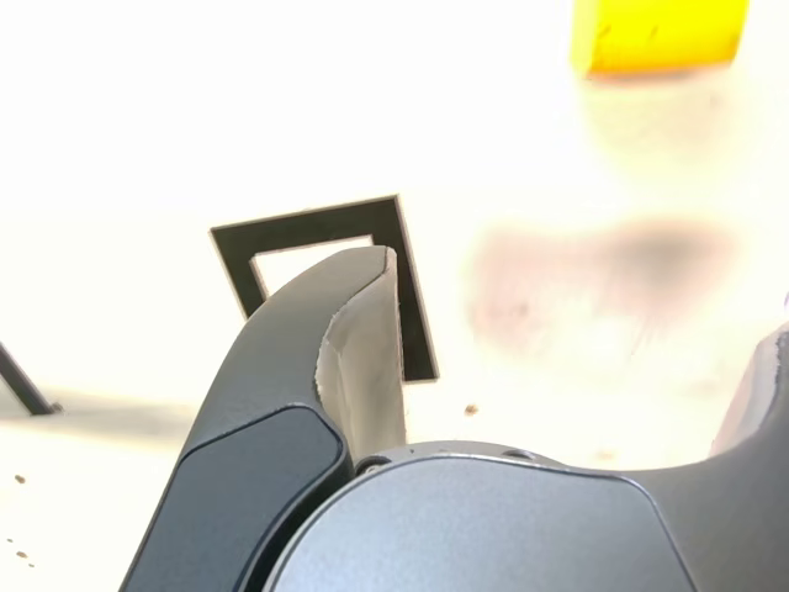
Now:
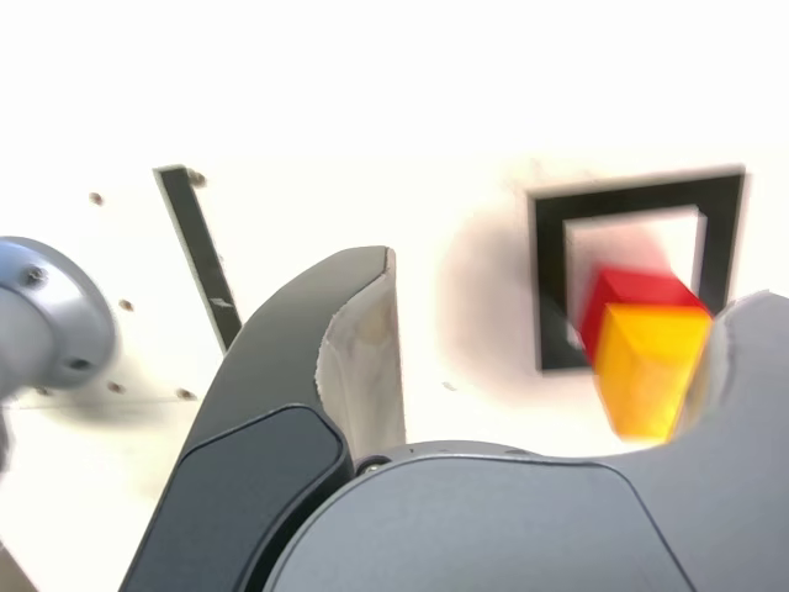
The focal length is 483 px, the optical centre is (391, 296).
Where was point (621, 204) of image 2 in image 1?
[295, 231]
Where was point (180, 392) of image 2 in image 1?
out of view
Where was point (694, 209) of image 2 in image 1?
[364, 233]
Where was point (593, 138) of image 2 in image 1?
[247, 169]
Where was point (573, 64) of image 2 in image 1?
[203, 99]
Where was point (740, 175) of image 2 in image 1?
[395, 200]
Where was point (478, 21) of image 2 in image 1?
[104, 62]
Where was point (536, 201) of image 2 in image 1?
[217, 232]
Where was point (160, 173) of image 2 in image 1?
out of view
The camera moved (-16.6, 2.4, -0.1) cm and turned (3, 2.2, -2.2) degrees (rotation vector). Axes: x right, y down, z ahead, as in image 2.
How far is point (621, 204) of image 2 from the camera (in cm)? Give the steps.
Match in image 1: (295, 231)
Lens distortion: small
Corrected for the turn = (295, 231) rotated by (-3, -2.2, 2.2) degrees = (278, 252)
Shift in x = 278 − 621 = -343 px
Pixels from centre = 278 − 391 = -113 px
Depth = (focal length × move right − pixels from centre × move ahead) ÷ shift = (483 × (-16.6) − (-113) × (-0.1)) ÷ (-343) = (-8017.8 − 11.3) ÷ (-343) = -8029.1 ÷ (-343) = 23.4 cm
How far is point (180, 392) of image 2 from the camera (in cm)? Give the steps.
Match in image 1: out of view, so can't triangulate
Estimated depth ≈ 32.3 cm
